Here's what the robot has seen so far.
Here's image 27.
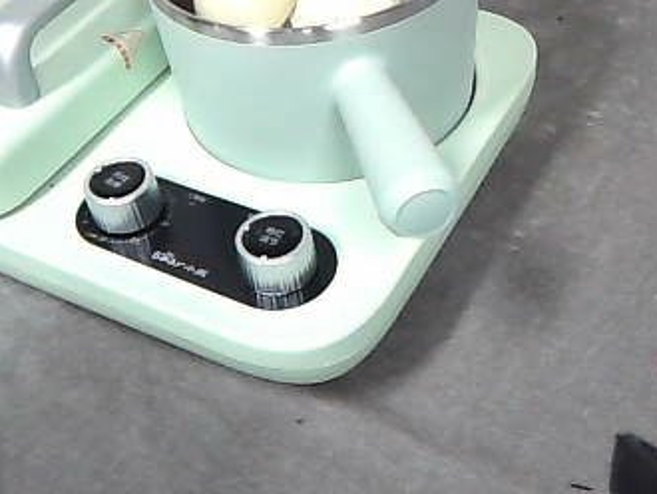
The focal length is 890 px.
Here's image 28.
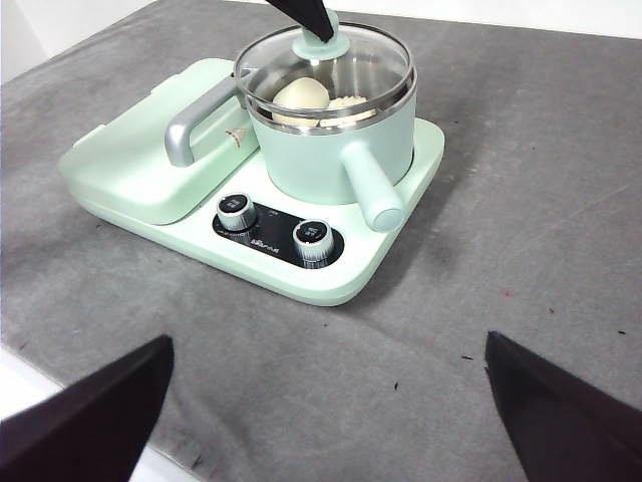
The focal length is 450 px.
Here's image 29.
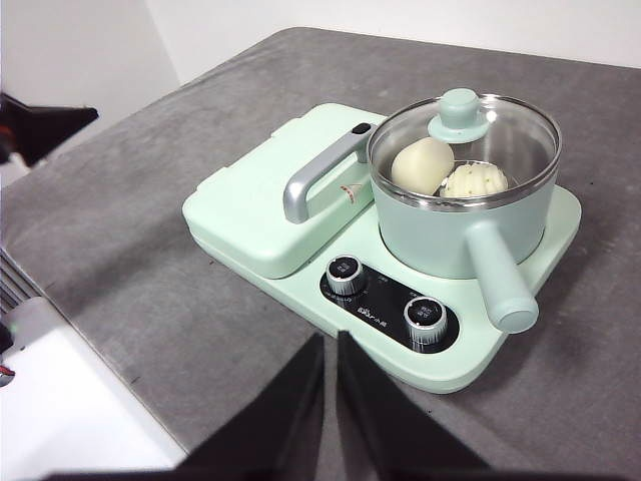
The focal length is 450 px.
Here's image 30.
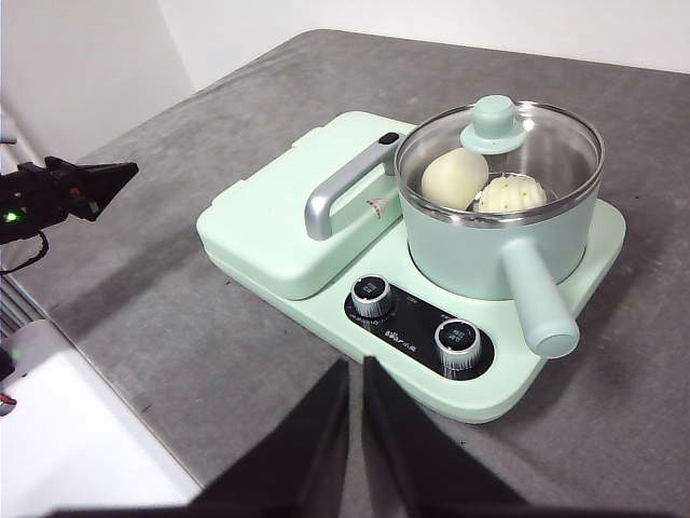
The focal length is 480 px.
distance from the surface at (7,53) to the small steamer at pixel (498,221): 1.410 m.
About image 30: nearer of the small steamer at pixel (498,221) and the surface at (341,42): The small steamer at pixel (498,221).
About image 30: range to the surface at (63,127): 1.398 m.
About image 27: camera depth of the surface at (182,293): 0.384 m.
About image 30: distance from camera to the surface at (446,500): 0.067 m.
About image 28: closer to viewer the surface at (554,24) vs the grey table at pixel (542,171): The grey table at pixel (542,171).
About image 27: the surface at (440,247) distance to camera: 0.461 m.
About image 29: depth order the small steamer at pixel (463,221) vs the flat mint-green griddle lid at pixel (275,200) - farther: The flat mint-green griddle lid.
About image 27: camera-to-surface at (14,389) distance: 0.425 m.
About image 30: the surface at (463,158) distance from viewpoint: 0.419 m.
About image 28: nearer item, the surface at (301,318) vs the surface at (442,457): The surface at (442,457).
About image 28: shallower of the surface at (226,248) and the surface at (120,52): The surface at (226,248).
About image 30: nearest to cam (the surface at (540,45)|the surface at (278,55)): The surface at (540,45).
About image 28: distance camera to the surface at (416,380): 0.355 m.
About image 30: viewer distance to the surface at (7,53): 1.224 m.
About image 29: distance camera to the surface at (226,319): 0.479 m.
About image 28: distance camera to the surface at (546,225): 0.448 m.
